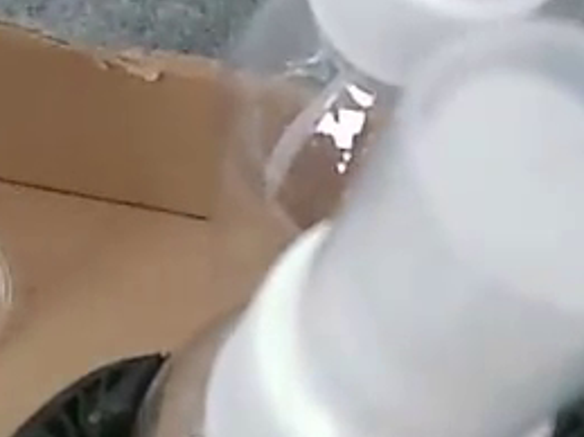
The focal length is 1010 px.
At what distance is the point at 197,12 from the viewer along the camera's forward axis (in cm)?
33.2

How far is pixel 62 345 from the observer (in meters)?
0.27

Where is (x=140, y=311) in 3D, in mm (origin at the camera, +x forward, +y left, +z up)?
(274, 40, -25)

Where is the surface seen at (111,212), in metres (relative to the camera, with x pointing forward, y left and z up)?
(0.286, 0.050, 0.002)

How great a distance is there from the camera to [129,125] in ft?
0.85

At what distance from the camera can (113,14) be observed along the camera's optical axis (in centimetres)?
33.0

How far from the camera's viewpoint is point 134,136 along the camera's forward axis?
0.866 feet

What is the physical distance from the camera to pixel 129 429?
0.383 feet

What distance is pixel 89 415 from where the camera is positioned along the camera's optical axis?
0.380ft

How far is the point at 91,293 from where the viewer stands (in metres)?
0.28

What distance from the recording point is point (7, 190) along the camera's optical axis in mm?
287
